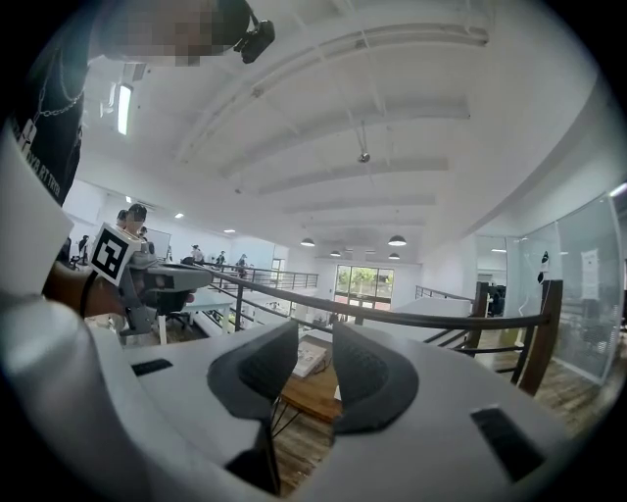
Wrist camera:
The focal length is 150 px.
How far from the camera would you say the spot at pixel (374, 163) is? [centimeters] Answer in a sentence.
The spot at pixel (374, 163) is at a depth of 322.8 cm.
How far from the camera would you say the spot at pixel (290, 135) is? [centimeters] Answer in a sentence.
The spot at pixel (290, 135) is at a depth of 266.0 cm.
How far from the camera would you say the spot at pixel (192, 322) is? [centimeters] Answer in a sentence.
The spot at pixel (192, 322) is at a depth of 206.9 cm.
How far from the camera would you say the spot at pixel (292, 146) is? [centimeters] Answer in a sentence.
The spot at pixel (292, 146) is at a depth of 268.5 cm.
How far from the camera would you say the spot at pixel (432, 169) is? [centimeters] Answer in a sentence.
The spot at pixel (432, 169) is at a depth of 267.4 cm.
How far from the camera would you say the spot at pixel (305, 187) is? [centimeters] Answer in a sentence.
The spot at pixel (305, 187) is at a depth of 475.8 cm.
